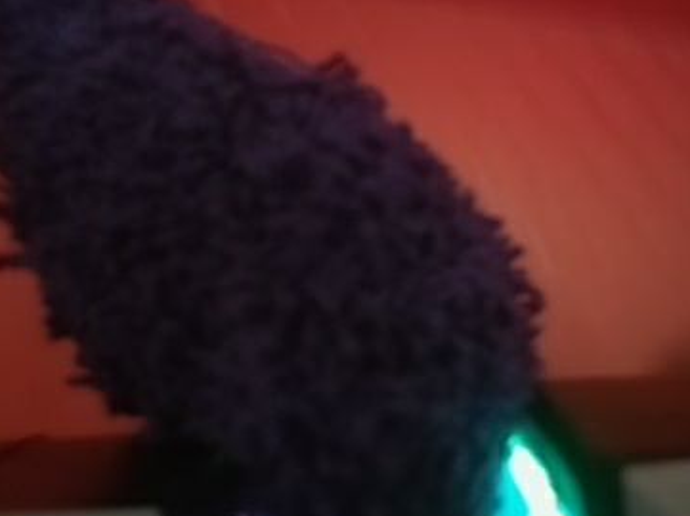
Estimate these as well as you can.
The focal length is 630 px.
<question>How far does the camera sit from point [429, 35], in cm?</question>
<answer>10.9 centimeters.</answer>
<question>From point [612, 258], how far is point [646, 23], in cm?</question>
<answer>4.4 centimeters.</answer>
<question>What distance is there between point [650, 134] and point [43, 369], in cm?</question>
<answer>11.4 centimeters.</answer>
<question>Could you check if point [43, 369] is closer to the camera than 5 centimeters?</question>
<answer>Nope.</answer>
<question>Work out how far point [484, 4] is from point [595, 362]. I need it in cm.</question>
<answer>6.7 centimeters.</answer>
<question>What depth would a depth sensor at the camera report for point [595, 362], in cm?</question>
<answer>10.8 centimeters.</answer>
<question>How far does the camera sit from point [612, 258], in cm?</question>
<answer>10.9 centimeters.</answer>
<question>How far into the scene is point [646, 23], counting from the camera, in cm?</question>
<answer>11.0 centimeters.</answer>
